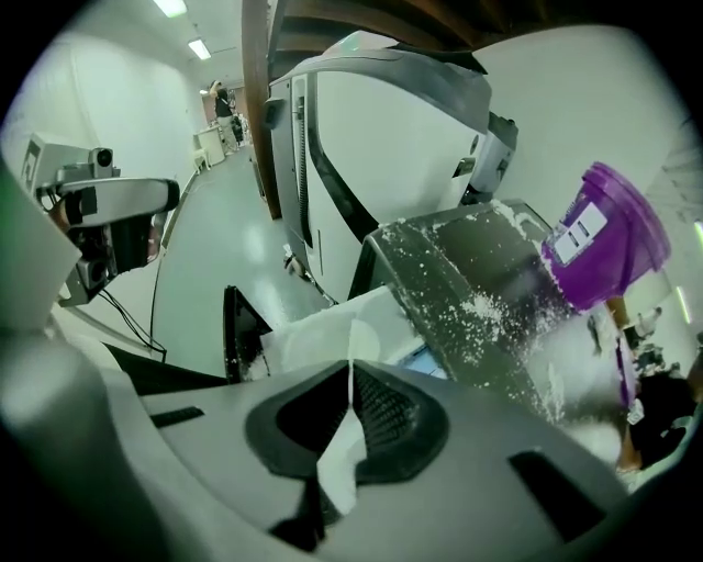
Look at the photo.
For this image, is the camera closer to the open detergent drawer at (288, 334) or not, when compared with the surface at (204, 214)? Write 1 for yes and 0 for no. 1
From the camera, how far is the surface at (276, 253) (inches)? 47.2 in
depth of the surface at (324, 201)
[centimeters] 42.3 cm
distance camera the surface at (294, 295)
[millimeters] 1019 mm
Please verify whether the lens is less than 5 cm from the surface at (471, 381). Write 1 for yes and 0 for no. 0
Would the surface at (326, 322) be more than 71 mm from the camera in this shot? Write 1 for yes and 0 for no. 1
